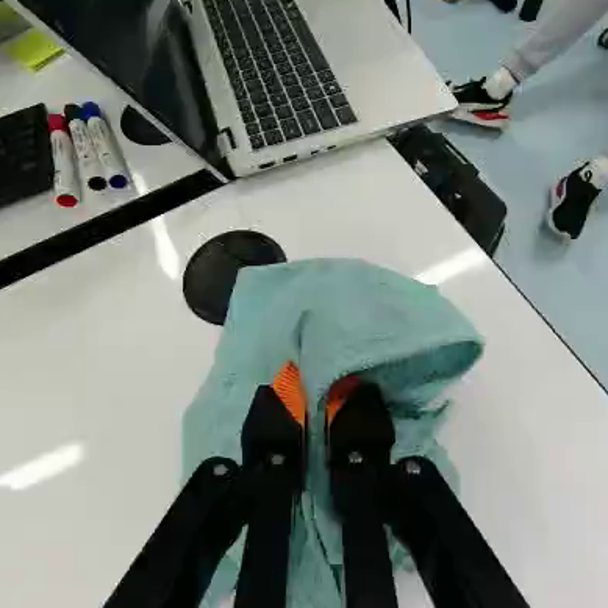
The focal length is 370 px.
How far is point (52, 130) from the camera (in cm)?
38.2
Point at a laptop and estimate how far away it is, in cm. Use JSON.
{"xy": [269, 69], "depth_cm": 39.1}
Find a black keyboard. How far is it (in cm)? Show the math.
Location: (289, 96)
Edge pixels: (229, 75), (318, 45)
Size in pixels = √((318 - 229)² + (75 - 45)²) = 94 px
Physical size ≈ 10.2 cm
Distance from the camera = focal length × physical size / size in pixels = 370 × 10.2 / 94 = 40.1 cm
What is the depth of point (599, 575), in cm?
21.5
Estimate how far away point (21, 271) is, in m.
0.336
